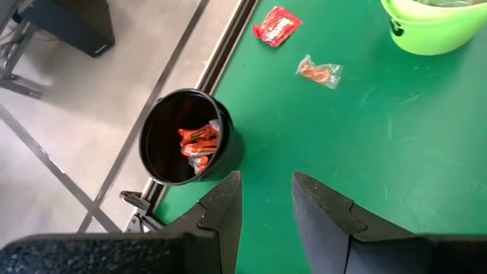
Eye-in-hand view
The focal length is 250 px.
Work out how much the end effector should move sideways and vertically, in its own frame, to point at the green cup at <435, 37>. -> 23.2 cm to the right, 7.1 cm up
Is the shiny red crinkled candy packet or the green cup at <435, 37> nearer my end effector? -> The green cup
